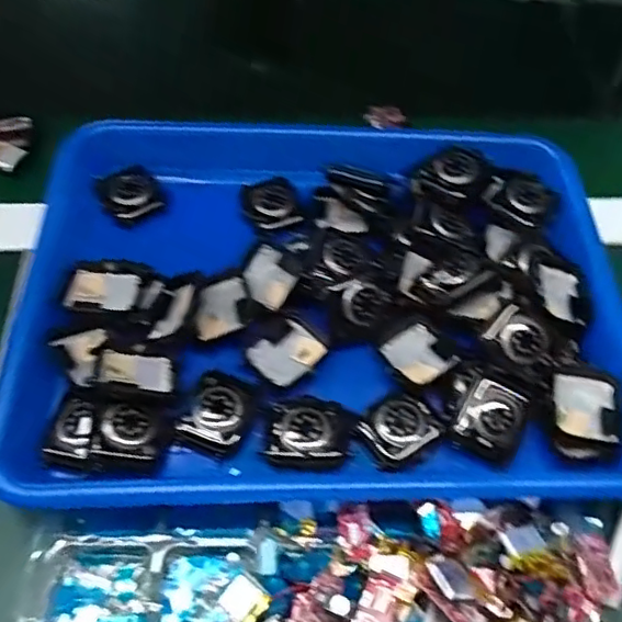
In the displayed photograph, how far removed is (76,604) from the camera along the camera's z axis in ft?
0.997

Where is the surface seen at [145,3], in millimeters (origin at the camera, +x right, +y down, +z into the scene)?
(-251, -466, 979)

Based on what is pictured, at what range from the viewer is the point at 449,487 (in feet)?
0.985

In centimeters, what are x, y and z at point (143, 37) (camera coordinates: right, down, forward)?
(-26.5, -43.1, 101.7)

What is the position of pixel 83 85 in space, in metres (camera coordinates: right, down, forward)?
(-0.360, -0.359, 1.025)

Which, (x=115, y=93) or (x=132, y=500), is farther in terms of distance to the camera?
(x=115, y=93)

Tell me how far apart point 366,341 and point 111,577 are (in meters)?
0.177

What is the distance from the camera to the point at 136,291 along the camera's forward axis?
361 mm

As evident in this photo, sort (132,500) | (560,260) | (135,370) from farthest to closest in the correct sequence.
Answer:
1. (560,260)
2. (135,370)
3. (132,500)

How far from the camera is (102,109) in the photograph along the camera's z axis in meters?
1.066

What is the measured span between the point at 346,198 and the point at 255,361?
4.79 inches

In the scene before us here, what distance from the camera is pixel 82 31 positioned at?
968 mm

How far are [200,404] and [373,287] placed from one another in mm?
114

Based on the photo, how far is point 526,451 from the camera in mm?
319

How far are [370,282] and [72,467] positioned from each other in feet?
0.605

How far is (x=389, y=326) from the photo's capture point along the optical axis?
357 millimetres

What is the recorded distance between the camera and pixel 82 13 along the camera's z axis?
0.943 metres

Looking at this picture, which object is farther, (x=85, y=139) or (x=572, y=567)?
(x=85, y=139)

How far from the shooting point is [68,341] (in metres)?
0.346

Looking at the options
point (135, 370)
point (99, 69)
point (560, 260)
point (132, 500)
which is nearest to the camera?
point (132, 500)

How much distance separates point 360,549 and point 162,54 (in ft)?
3.148

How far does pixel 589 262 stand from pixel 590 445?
0.116 metres

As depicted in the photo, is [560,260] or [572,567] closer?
[572,567]
